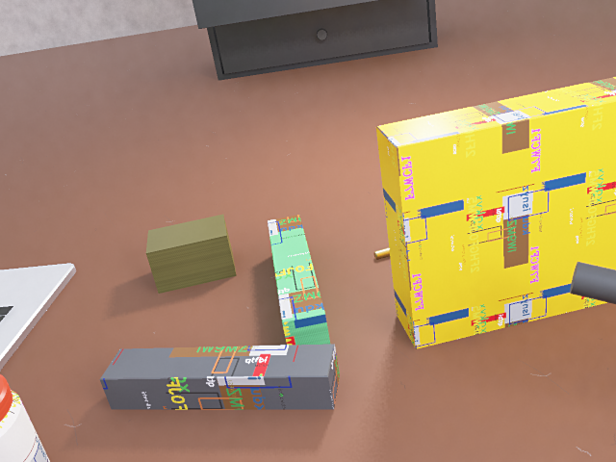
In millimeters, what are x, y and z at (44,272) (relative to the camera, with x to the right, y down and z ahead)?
(-324, 52, 775)

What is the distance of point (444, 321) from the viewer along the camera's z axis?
0.55 meters

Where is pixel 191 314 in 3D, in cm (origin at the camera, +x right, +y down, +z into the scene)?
(-12.3, 8.8, 66.3)

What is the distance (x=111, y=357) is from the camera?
2.021 feet

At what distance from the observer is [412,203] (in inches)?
19.37

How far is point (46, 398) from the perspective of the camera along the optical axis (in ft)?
1.88

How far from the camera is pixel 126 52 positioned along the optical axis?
2285mm

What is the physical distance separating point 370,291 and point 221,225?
0.19 metres

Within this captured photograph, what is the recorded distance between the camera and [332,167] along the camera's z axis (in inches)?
38.20

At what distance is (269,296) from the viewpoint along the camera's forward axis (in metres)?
0.67

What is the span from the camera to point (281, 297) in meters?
0.58

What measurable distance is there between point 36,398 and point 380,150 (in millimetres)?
384

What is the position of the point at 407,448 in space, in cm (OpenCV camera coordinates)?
(7.3, 15.8, 45.9)

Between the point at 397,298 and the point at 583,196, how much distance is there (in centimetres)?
18.4

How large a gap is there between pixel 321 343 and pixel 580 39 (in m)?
1.19

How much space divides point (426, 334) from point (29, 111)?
1451 millimetres

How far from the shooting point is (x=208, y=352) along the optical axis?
539 millimetres
